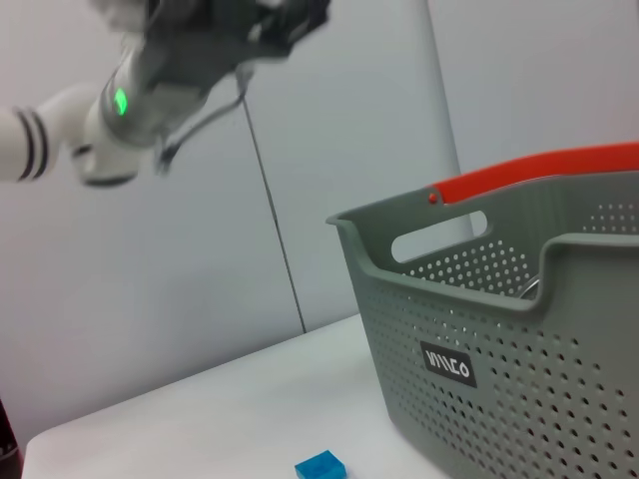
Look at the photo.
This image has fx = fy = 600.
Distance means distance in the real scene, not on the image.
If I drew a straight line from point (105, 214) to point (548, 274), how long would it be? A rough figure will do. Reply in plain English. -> Point (548, 274) lies at a distance from point (105, 214) of about 65 cm.
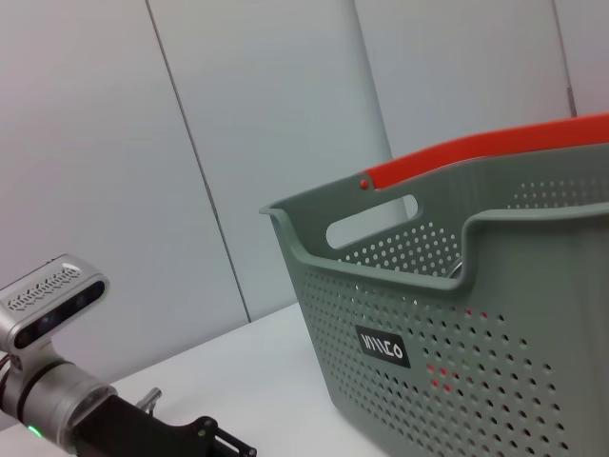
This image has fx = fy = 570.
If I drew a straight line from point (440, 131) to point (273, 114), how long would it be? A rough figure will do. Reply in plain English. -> Point (273, 114) lies at a distance from point (440, 131) of about 25 cm.
